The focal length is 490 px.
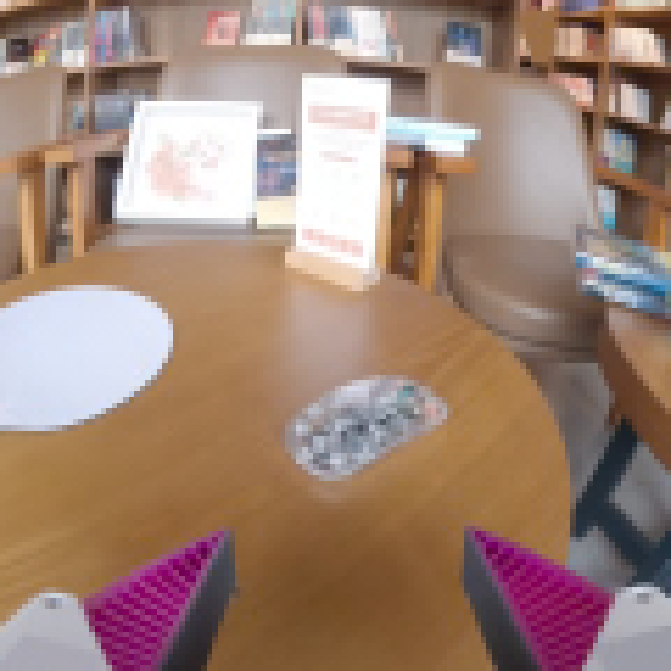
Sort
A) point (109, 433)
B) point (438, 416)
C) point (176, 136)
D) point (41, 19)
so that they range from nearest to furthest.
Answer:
1. point (109, 433)
2. point (438, 416)
3. point (176, 136)
4. point (41, 19)

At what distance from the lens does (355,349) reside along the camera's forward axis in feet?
1.36

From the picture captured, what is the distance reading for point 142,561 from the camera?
0.725ft

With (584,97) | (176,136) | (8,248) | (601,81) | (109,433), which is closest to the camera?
(109,433)

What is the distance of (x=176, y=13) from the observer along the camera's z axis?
1.79 meters

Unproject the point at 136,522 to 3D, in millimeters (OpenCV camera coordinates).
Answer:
(-111, 103, 243)

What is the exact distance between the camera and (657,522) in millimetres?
877

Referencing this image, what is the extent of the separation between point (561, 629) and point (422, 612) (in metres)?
0.14

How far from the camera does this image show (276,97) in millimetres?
1046

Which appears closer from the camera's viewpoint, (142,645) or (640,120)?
(142,645)

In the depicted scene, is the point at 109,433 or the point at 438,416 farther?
the point at 438,416

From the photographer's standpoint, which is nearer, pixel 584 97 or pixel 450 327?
pixel 450 327

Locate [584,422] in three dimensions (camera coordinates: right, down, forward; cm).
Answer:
(70.4, 24.2, 124.8)

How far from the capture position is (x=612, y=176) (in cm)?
112.0

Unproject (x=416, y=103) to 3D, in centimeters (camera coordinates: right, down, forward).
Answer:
(37.1, -109.3, 209.7)

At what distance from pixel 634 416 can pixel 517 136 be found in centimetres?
89.0

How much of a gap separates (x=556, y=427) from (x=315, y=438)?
0.601 feet

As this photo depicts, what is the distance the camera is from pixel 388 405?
329 mm

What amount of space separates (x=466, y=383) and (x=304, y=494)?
0.17 meters

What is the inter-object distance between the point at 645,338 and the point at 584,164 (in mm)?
821

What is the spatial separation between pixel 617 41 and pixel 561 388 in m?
2.41

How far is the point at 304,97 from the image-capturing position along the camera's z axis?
0.48 metres

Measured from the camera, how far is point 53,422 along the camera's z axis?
299mm
